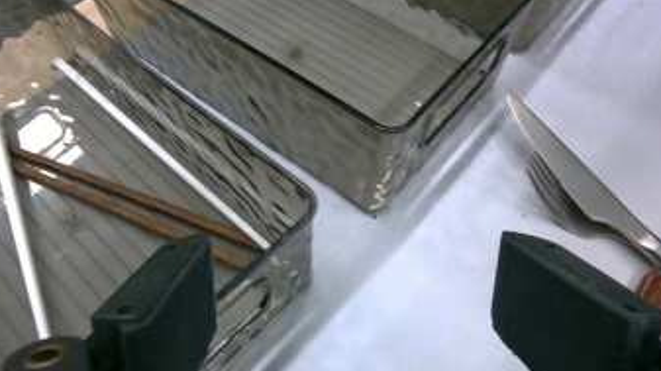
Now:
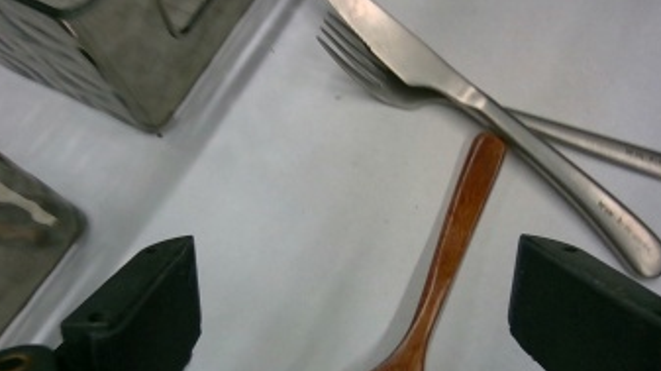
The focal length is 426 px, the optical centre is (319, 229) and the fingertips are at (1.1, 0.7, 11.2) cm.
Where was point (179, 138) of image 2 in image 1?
[390, 222]
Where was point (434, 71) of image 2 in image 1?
[616, 213]
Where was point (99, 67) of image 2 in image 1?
[374, 165]
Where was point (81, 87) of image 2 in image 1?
[331, 169]
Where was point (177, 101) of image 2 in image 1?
[395, 192]
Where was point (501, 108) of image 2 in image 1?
out of view
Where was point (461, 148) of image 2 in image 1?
[631, 280]
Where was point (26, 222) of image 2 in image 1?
[295, 271]
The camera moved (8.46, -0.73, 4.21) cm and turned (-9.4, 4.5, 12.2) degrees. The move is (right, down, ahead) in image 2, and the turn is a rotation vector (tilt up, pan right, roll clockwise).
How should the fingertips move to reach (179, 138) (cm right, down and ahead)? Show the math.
Match in image 1: (390, 222)
Lens distortion: small
Corrected for the turn = (390, 222) rotated by (9.4, -4.5, -12.2) degrees = (347, 141)
Disparity in x = 347 - 179 = 168 px
Pixels from centre = 347 - 319 = 28 px
Depth = (focal length × move right - pixels from centre × move ahead) / disparity = (426 × 8.46 - 28 × 4.21) / 168 = (3603.96 - 117.88) / 168 = 3486.08 / 168 = 20.8 cm
Right of the camera = (x - centre x) × depth / focal length = (179 - 319) × 20.8 / 426 = -6.8 cm
Down from the camera = (y - centre y) × depth / focal length = (138 - 229) × 20.8 / 426 = -4.4 cm
From the fingertips = (right, down, depth) - fingertips = (-6.8, -4.4, 20.8) - (1.1, 0.7, 11.2) = (-7.9, -5.1, 9.6) cm
Between the fingers? no
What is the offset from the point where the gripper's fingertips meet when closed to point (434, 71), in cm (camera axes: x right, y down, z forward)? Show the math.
Match in image 1: (616, 213)
Lens distortion: small
Corrected for the turn = (616, 213) rotated by (9.4, -4.5, -12.2) degrees = (560, 87)
Disparity in x = 560 - 434 = 126 px
Pixels from centre = 560 - 319 = 241 px
Depth = (focal length × move right - pixels from centre × move ahead) / disparity = (426 × 8.46 - 241 × 4.21) / 126 = (3603.96 - 1014.61) / 126 = 2589.35 / 126 = 20.6 cm
Right of the camera = (x - centre x) × depth / focal length = (434 - 319) × 20.6 / 426 = 5.6 cm
Down from the camera = (y - centre y) × depth / focal length = (71 - 229) × 20.6 / 426 = -7.6 cm
From the fingertips = (right, down, depth) - fingertips = (5.6, -7.6, 20.6) - (1.1, 0.7, 11.2) = (4.5, -8.3, 9.4) cm
Between the fingers? no
